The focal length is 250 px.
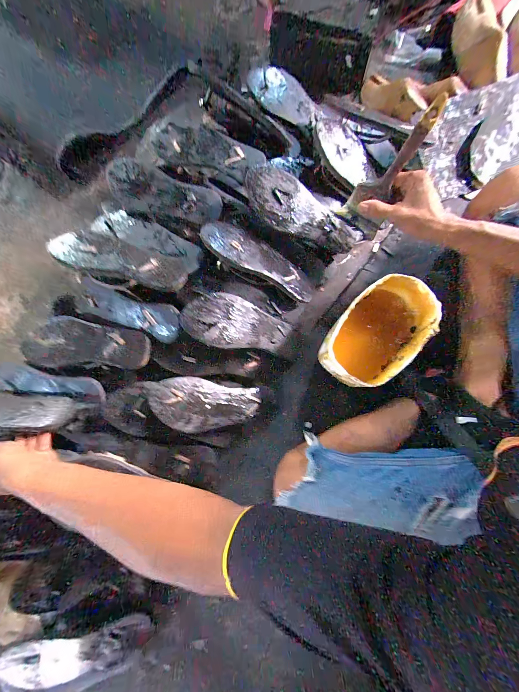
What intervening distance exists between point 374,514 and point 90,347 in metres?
0.551

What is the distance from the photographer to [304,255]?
21.00 inches

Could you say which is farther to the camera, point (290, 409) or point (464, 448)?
point (290, 409)

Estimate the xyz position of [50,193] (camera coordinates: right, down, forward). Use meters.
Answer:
(-0.602, -0.440, 0.724)

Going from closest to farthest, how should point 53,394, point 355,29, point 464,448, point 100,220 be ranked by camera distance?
point 464,448
point 53,394
point 100,220
point 355,29

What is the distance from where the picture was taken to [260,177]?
0.454 meters

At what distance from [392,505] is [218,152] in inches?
26.99

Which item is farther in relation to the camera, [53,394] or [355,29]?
[355,29]

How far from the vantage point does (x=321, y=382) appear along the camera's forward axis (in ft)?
1.682

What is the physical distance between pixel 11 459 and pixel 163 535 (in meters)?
0.226

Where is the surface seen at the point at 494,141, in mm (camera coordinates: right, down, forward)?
(483, -420, 517)

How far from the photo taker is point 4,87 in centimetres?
73.3

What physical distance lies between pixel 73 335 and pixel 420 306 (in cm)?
62.8

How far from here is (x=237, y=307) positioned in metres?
0.463

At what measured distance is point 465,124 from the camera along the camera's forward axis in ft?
1.695

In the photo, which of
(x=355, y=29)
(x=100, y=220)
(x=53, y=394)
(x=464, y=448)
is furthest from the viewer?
(x=355, y=29)

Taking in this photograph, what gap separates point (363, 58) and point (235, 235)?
2.667ft

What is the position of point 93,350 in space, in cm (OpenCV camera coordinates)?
(-30.6, 0.9, 46.2)

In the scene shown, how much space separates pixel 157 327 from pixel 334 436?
1.261 feet

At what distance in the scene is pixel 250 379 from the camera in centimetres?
51.8

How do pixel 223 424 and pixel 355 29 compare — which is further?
pixel 355 29

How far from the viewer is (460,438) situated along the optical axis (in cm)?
39.0

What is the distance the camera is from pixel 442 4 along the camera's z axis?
0.640 m
